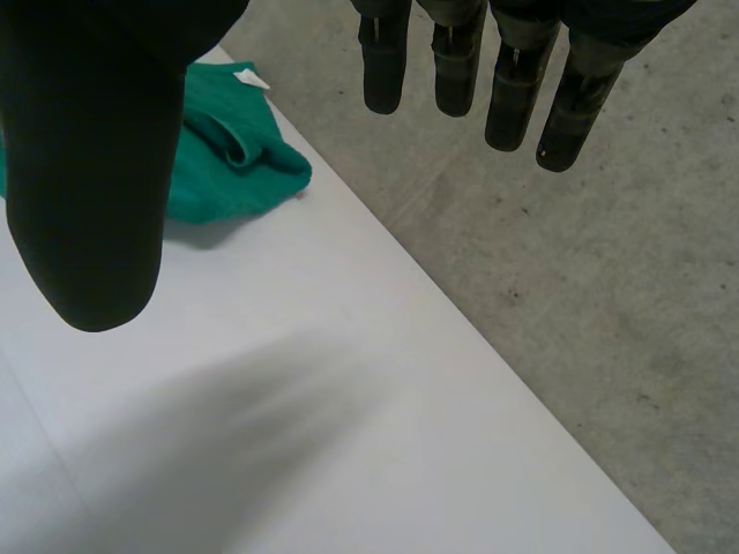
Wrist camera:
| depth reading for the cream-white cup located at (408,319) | No cream-white cup in view |
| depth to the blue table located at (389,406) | Can't see any blue table |
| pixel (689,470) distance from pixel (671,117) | 17 inches |
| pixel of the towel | (232,163) |
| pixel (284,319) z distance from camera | 17 inches |
